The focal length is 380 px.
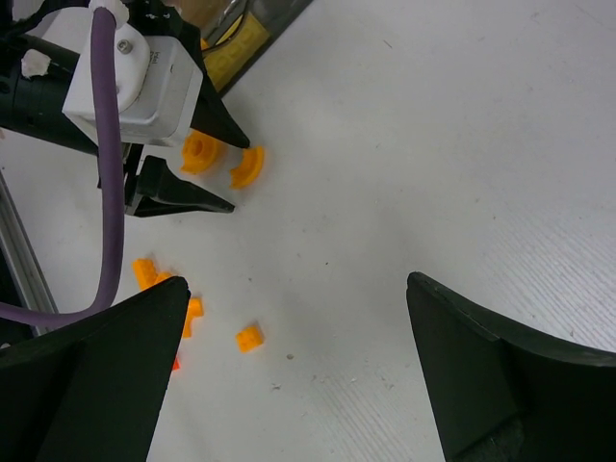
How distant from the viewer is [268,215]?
0.318 m

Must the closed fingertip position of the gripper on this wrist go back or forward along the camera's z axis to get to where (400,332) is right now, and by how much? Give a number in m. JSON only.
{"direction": "forward", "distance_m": 0.113}

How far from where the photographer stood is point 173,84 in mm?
162

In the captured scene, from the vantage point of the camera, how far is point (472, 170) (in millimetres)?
256

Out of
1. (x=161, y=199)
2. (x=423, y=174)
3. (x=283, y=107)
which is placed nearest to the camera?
(x=161, y=199)

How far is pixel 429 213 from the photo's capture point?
26.4cm

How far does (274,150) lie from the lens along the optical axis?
1.061 feet

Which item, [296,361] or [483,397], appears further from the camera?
[296,361]

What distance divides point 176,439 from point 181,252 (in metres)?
0.164

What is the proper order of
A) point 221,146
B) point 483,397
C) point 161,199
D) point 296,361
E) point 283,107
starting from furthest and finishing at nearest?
point 221,146 > point 283,107 > point 296,361 > point 161,199 > point 483,397

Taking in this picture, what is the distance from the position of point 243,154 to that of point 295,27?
0.120 meters

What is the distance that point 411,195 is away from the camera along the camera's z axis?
0.888 ft

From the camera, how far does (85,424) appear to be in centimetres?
8.2

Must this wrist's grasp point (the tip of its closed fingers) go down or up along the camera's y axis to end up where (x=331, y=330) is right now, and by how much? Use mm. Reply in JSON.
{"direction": "down", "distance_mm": 53}

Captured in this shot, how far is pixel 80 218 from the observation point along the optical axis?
1.378 ft

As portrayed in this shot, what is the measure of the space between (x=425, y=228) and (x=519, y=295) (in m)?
0.072

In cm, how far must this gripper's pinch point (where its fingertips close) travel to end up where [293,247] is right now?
15.6

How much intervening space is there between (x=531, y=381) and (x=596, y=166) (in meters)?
0.220

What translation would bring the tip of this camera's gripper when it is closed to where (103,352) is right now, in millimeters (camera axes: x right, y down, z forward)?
(-44, 9, -60)

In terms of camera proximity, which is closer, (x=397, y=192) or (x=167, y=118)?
(x=167, y=118)

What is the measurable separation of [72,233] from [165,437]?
244 mm

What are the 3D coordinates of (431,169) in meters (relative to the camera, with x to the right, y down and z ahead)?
(0.086, -0.045, 0.267)

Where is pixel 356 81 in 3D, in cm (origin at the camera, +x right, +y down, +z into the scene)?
(3.7, -12.0, 30.0)

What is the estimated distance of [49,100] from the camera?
8.18 inches

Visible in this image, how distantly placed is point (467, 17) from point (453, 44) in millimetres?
21

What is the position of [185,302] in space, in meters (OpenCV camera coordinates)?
(-0.049, 0.027, 0.148)

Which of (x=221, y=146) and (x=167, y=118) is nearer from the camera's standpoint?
(x=167, y=118)
